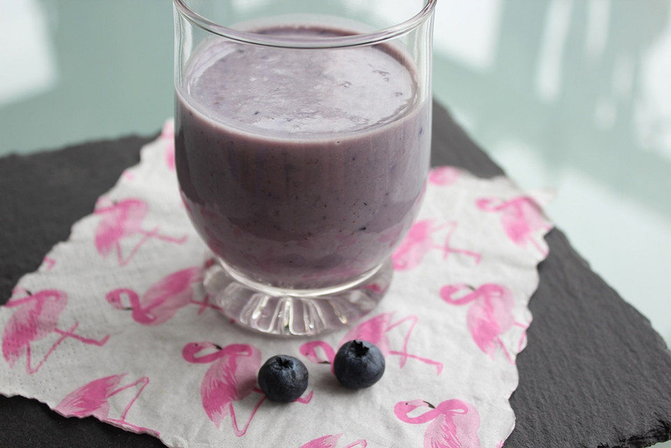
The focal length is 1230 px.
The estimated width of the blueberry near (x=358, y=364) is 0.6 in.
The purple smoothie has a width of 3.1 in.
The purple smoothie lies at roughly 14.3 in from the camera.
